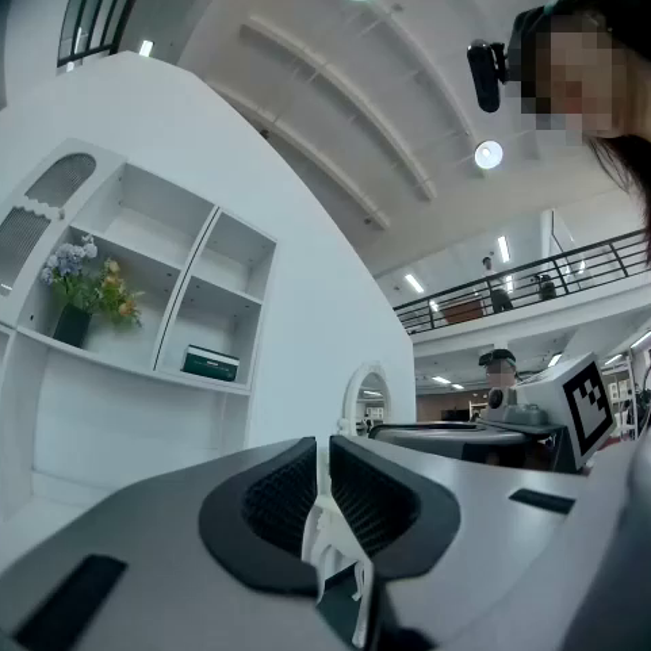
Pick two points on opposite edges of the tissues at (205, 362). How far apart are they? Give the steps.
Actual span: about 15.9 cm
Opposite edges: (184, 357), (237, 370)
Apparent span = sqrt((237 - 184)^2 + (370 - 357)^2) = 55 px
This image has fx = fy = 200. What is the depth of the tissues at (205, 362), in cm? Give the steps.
Depth = focal length * actual span / apparent span = 200 * 15.9 / 55 = 57.8 cm
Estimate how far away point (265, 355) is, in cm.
96.7
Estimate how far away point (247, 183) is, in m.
1.078
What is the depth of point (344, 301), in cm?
152.2
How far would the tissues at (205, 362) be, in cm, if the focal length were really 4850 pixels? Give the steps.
Depth = focal length * actual span / apparent span = 4850 * 15.9 / 55 = 1402.1 cm
